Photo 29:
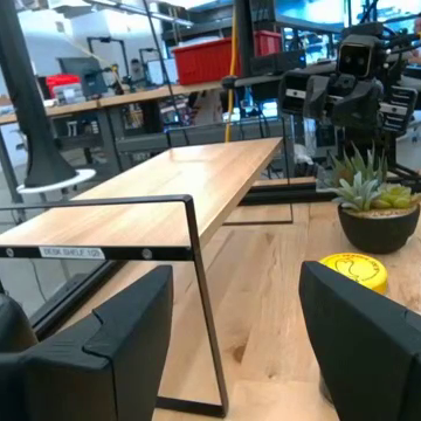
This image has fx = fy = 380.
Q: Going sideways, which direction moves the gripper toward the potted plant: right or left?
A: right
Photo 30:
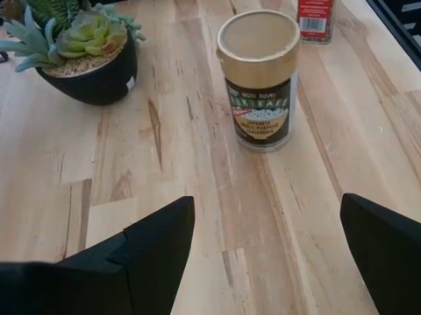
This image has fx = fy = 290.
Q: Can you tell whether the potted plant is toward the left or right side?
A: left
